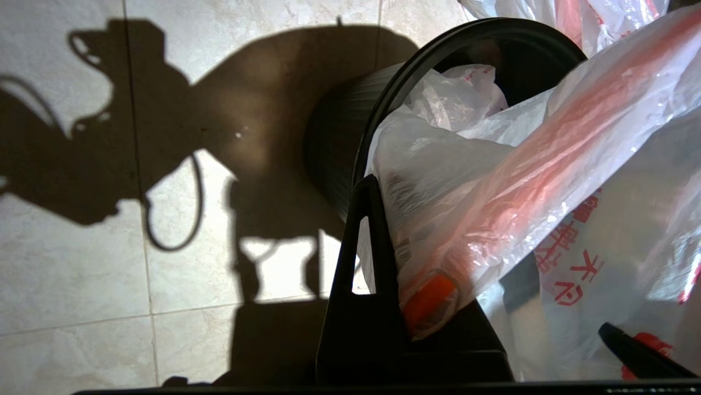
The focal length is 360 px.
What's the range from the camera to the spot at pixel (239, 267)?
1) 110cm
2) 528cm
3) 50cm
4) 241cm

3) 50cm

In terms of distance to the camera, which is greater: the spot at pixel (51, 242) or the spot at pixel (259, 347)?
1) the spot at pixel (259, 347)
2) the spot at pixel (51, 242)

1) the spot at pixel (259, 347)

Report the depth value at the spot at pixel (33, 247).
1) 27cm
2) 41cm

2) 41cm

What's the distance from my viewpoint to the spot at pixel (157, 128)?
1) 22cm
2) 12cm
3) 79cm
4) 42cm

4) 42cm

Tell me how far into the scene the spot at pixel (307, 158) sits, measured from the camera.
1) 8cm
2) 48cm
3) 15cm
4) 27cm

2) 48cm

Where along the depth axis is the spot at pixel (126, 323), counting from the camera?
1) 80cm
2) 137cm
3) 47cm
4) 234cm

3) 47cm

